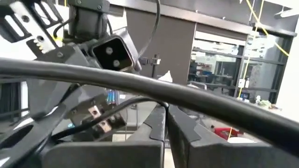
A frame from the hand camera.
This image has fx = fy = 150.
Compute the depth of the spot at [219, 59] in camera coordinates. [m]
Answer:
3.747
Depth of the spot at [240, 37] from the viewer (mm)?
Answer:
3700
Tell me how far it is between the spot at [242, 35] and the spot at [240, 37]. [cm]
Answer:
6.6
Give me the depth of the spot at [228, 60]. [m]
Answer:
3.787
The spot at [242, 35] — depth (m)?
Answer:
3.700
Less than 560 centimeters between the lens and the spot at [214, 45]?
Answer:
Yes
